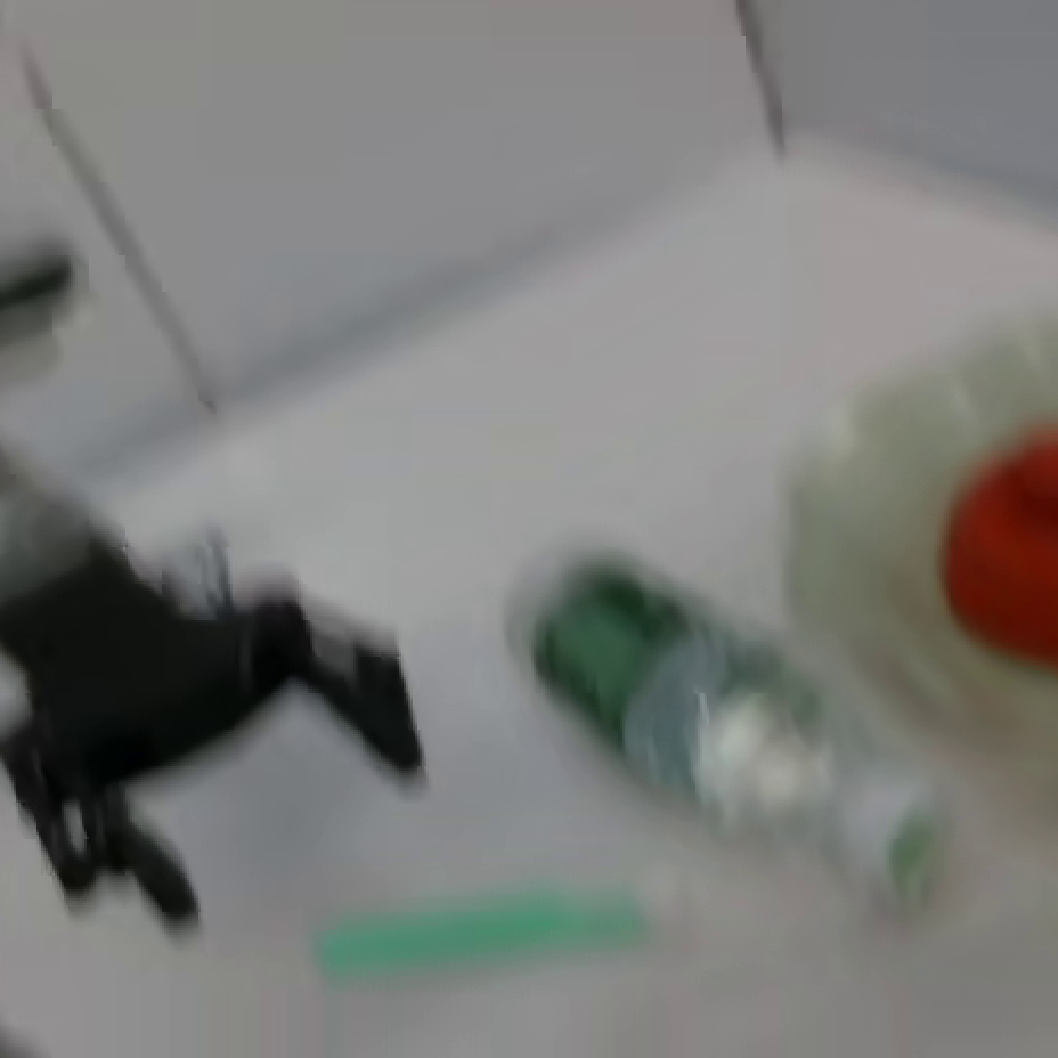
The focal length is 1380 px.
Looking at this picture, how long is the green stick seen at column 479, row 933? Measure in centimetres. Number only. 11.7
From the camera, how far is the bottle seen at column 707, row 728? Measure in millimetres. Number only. 462
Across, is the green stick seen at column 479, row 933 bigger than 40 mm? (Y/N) N
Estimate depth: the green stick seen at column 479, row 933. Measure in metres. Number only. 0.471
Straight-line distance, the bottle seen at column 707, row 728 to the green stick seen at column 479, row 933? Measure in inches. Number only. 4.1
